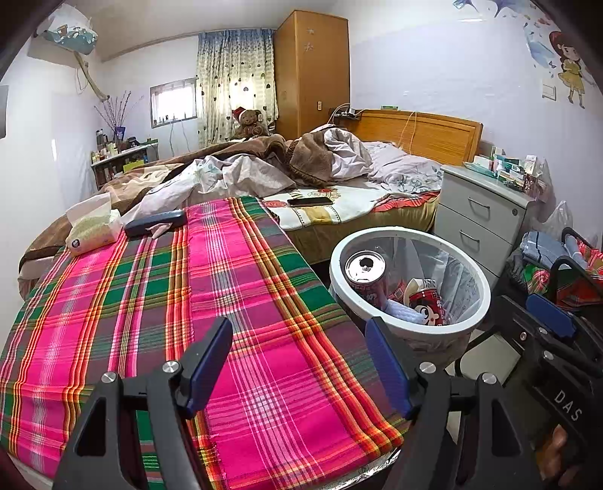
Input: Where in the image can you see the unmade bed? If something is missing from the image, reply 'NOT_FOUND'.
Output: (301, 176)
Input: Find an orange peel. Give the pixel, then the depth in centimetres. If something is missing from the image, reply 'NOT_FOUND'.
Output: NOT_FOUND
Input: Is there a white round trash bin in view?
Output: yes
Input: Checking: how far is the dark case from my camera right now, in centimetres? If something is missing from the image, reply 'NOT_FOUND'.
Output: Looks like 39.6 cm.
